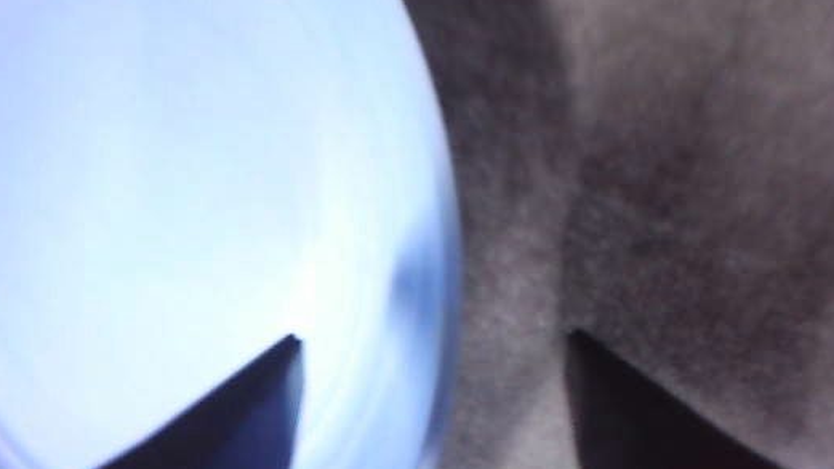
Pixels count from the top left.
horizontal and vertical gripper correction for the plate at 181,160: Left: 2 inches, up: 1 inch
the plate at 181,160 camera range: 6 inches
